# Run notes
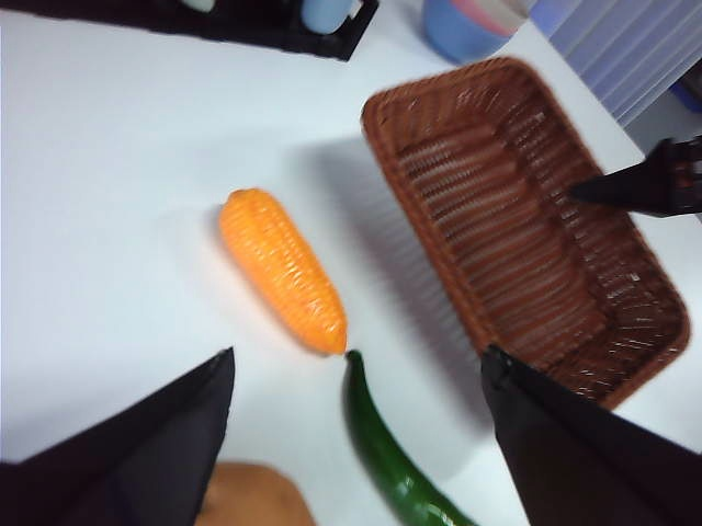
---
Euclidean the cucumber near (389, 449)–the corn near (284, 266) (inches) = 5.4
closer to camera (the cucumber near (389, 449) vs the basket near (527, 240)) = cucumber
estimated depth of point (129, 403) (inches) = 11.2
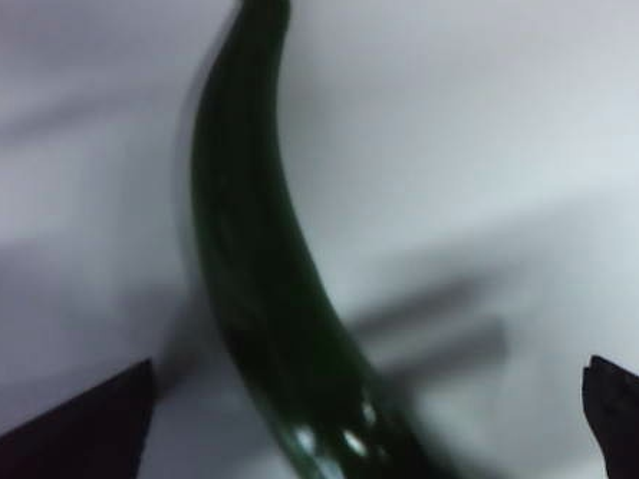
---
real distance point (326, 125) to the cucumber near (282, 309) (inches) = 1.8
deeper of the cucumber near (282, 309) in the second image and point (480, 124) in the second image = point (480, 124) in the second image
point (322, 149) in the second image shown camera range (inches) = 5.7
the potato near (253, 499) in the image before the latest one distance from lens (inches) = 9.0
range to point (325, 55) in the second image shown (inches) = 5.7
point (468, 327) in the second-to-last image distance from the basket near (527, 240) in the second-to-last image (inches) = 7.0
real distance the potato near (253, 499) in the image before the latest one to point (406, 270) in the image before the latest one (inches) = 10.1
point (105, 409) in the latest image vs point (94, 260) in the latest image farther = point (94, 260) in the latest image
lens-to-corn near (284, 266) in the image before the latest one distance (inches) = 13.2
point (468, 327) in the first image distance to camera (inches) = 12.8
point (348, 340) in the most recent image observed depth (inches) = 4.9
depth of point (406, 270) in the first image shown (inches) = 17.6
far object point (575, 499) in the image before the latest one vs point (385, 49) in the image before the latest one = point (385, 49) in the image before the latest one
